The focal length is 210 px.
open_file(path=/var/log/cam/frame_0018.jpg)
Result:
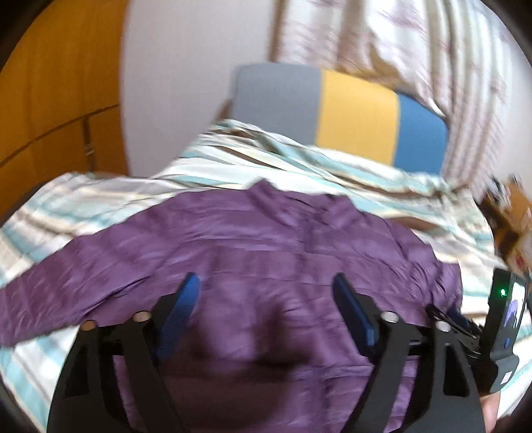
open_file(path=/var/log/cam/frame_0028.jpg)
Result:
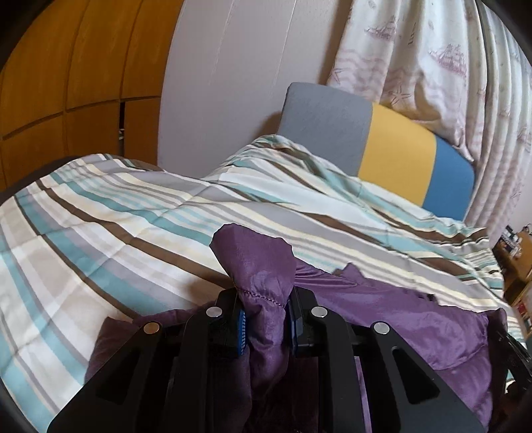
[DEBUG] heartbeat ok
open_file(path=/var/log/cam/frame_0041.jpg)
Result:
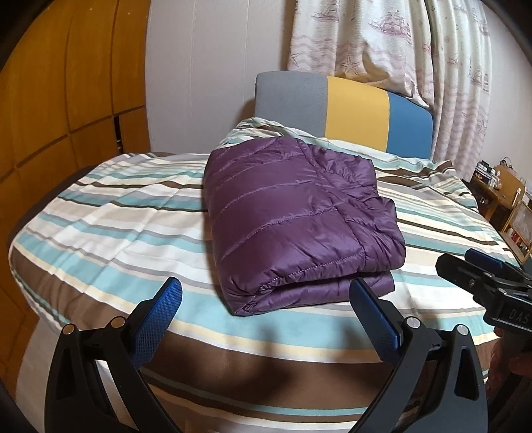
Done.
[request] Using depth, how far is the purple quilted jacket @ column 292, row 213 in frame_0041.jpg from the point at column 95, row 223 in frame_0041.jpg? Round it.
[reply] 15 in
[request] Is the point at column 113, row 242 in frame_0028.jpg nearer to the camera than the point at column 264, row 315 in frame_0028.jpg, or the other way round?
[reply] the point at column 264, row 315 in frame_0028.jpg
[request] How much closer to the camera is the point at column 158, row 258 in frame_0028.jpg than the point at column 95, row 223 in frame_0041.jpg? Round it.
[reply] 3 in
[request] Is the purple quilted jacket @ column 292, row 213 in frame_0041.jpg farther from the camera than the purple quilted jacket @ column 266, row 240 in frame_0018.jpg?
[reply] no
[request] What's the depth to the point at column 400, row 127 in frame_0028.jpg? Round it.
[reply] 28 in
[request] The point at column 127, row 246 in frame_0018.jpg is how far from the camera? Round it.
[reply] 9 in
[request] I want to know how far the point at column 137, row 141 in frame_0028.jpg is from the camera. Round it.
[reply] 45 in
